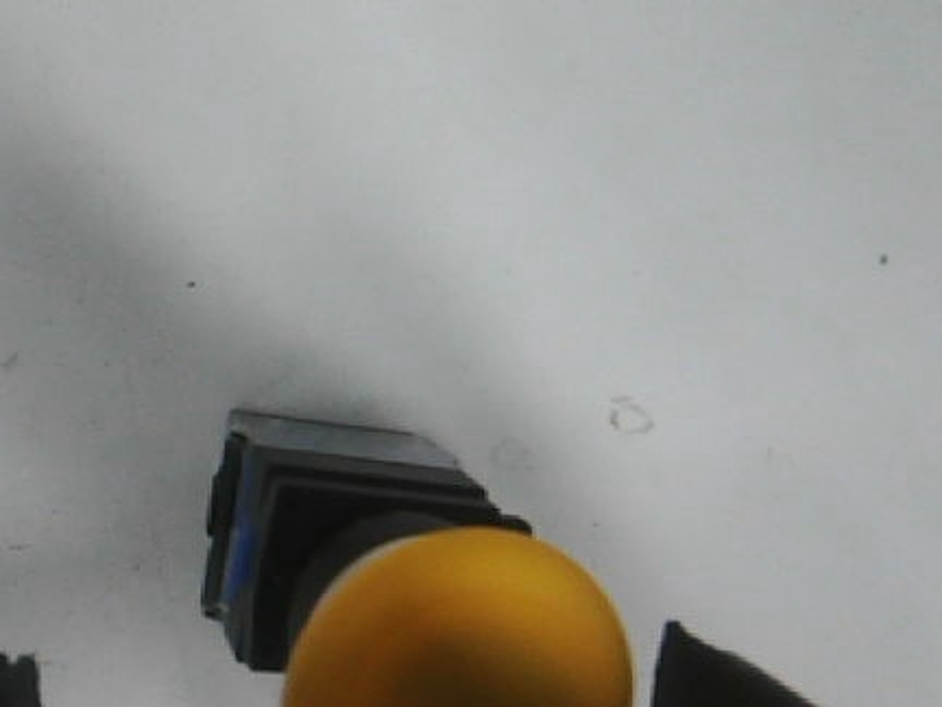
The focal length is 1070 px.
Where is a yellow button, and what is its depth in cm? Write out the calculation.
Position in the image: (459, 699)
Edges: (284, 702), (629, 702)
Size in the image = 629 - 284 = 345 px
Actual size: about 3.7 cm
Depth = focal length * actual size / size in the image = 1070 * 3.7 / 345 = 11.5 cm
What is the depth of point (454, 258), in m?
0.17
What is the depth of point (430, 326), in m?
0.18
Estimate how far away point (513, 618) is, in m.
0.11
